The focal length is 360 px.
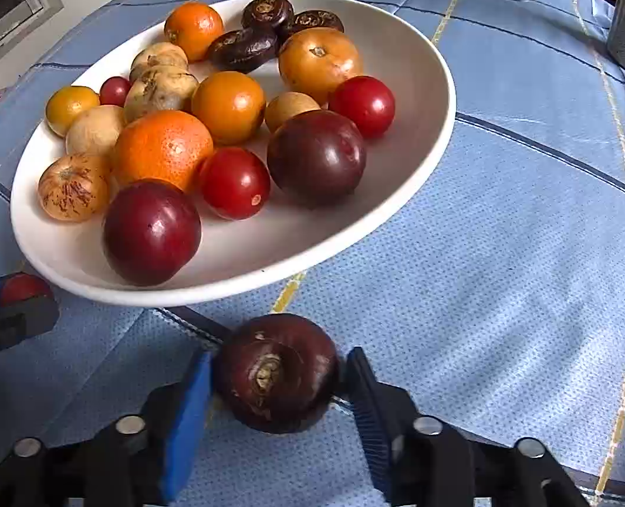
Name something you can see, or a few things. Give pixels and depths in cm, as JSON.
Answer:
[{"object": "dark purple fruit", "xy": [276, 373], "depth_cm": 11.1}, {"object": "white plate", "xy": [408, 101], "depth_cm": 17.1}]

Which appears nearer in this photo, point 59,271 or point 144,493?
point 144,493

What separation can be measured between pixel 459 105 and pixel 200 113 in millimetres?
151

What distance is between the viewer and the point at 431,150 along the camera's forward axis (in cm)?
12.9

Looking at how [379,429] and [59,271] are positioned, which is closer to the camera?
[379,429]

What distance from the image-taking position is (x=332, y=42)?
0.544 feet

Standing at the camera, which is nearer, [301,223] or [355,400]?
[355,400]

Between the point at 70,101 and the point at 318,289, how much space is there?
0.644ft

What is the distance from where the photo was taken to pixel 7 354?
139 mm

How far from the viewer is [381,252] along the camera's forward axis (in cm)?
15.2

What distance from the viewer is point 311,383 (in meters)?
0.107

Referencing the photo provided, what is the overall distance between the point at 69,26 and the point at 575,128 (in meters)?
1.538

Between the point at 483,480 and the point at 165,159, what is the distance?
153 mm

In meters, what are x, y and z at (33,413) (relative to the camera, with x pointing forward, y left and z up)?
(0.121, 0.131, -0.076)

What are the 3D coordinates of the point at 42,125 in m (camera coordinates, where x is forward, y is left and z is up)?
(0.188, 0.184, 0.092)

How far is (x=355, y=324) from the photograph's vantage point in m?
0.137

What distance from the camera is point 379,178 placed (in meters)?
0.144

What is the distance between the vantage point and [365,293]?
0.143 m
